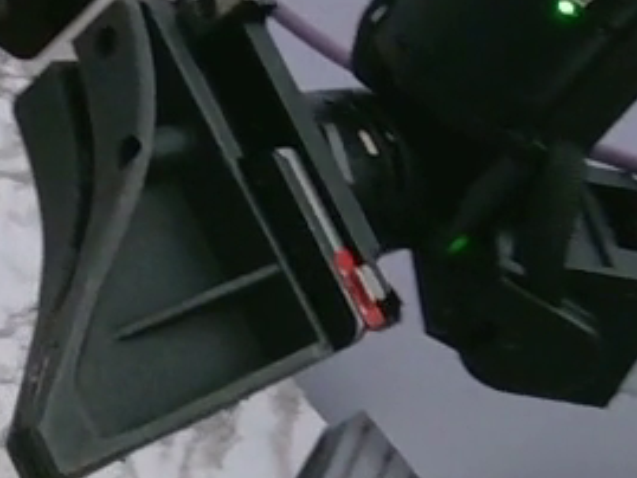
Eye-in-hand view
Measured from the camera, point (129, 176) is 9.1 in away.
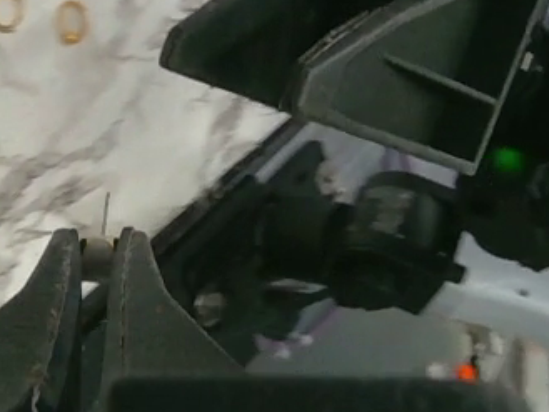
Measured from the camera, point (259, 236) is 21.5 in away.
